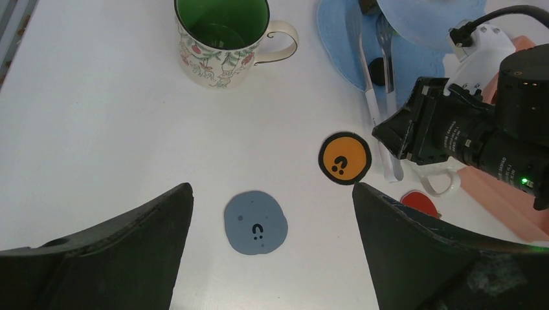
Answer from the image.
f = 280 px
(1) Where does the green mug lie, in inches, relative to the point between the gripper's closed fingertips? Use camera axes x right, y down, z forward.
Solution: -2.8, -7.8, 9.3
